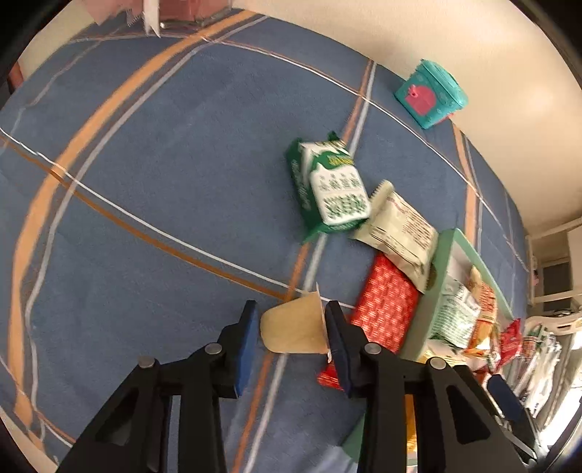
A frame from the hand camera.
Please give distance of the surface at (359,169) from the surface at (467,278). Reply in plain English.
Just about 17.8 cm.
Please give distance of the surface at (292,57) from the surface at (168,299). Reply in plain English.
Just about 27.6 cm.
Please give distance of the surface at (110,173) from the surface at (268,429). Reply in plain English.
Just about 21.3 cm.
Does the camera see the surface at (168,299) at a greater distance than the surface at (271,79)?
no
